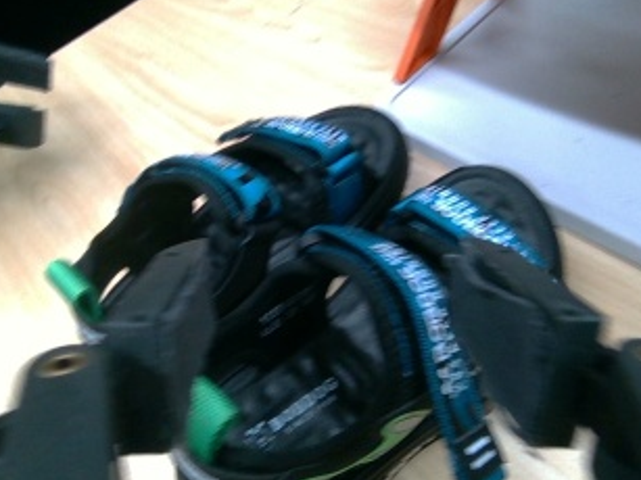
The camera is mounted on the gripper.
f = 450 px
**Estimate depth: point x=303, y=17.
(1) 36 cm (2) 70 cm**
1

**Give me the range from the camera to point x=330, y=456.
(1) 25 cm (2) 13 cm**
2

**Depth to point x=257, y=247, please.
(1) 30 cm (2) 17 cm**
2

**Depth estimate for point x=42, y=165, please.
(1) 60 cm (2) 32 cm**
2

**Give the depth of point x=193, y=312 relative to the camera.
(1) 14 cm (2) 4 cm (3) 8 cm**
3

